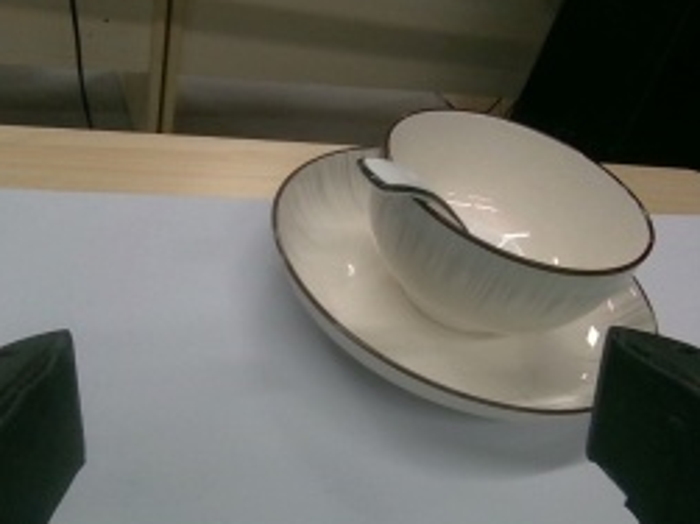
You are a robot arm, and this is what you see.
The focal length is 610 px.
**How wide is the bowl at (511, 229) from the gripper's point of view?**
around 11.3 cm

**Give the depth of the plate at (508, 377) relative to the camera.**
around 26.0 cm

